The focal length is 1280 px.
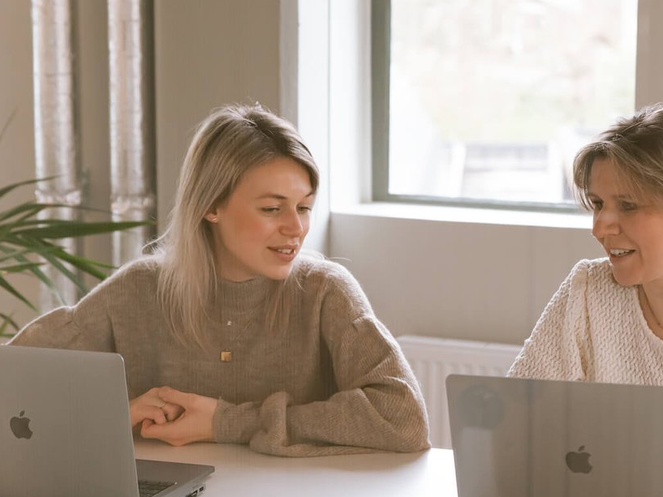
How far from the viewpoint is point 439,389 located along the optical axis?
244 centimetres

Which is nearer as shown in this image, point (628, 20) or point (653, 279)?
point (653, 279)

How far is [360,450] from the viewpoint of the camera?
1539 millimetres

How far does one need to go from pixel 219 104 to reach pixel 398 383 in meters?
1.07

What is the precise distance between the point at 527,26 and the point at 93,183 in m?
0.94

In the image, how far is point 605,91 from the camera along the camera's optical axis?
8.22 feet

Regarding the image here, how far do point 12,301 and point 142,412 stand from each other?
126 centimetres

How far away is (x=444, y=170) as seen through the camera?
268 cm

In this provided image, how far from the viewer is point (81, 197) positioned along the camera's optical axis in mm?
2600

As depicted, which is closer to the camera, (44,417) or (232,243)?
(44,417)

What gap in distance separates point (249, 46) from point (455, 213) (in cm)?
53

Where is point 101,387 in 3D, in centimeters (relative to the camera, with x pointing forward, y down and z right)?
(130, 14, -23)

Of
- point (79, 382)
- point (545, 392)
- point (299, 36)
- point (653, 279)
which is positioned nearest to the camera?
point (545, 392)

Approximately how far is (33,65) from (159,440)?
1.23m

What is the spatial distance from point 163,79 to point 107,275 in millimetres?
402

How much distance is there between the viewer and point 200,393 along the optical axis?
1.73m

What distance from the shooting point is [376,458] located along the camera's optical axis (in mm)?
1515

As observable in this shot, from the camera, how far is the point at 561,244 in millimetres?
2282

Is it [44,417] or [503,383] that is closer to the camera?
[503,383]

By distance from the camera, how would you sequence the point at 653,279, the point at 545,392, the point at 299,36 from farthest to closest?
the point at 299,36
the point at 653,279
the point at 545,392

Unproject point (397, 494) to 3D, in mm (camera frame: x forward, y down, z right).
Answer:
(1381, 266, 71)

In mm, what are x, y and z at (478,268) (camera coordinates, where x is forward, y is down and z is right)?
(2487, 40, 287)

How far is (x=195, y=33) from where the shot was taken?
248 centimetres
